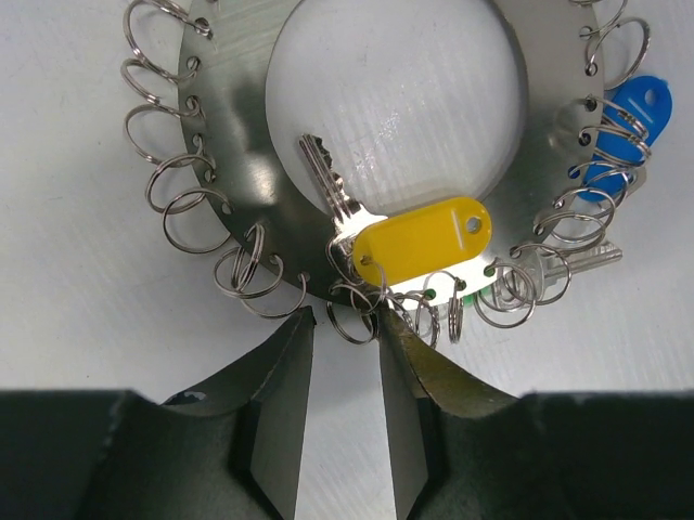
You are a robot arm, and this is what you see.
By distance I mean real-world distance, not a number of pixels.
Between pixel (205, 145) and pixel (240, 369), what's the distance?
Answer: 0.080 meters
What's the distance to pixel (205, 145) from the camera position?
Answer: 0.138 meters
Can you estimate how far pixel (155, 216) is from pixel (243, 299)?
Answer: 0.040 meters
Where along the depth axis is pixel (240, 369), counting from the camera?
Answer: 0.091 meters
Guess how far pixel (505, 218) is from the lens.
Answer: 0.152 meters
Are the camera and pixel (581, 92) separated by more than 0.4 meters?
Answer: no
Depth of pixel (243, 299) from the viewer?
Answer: 0.151 meters
